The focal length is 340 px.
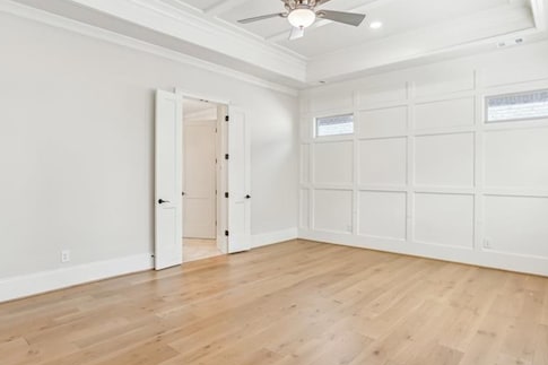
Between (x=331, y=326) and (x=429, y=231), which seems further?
(x=429, y=231)

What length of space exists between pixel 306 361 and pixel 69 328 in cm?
196

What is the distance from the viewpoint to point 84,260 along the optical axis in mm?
3922

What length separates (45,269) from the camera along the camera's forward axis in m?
3.61

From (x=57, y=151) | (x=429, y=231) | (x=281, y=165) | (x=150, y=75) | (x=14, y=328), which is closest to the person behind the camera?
(x=14, y=328)

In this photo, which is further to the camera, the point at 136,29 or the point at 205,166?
the point at 205,166

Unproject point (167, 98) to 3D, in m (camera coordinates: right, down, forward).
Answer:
(-1.46, -1.14, 4.62)

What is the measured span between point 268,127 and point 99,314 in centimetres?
421

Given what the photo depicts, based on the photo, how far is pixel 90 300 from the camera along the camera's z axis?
3.42 m

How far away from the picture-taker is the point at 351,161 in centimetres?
622

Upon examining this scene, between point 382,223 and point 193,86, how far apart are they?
3.78m

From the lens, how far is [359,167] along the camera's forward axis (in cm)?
611

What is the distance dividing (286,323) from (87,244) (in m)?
2.54

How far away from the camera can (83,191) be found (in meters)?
3.90

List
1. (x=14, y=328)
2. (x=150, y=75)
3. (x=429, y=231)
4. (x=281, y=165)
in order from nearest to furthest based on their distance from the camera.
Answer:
(x=14, y=328) → (x=150, y=75) → (x=429, y=231) → (x=281, y=165)

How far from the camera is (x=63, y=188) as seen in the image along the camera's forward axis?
3742 mm

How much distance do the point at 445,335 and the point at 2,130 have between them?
446 centimetres

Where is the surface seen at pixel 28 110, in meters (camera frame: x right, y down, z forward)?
(-2.56, -0.75, 3.47)

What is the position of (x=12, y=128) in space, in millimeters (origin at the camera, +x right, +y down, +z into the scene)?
(-2650, -551, 3375)

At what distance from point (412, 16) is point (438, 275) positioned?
332 cm

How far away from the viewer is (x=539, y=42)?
176 inches

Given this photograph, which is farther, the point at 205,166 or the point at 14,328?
the point at 205,166

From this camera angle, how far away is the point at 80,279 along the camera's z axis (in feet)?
12.7
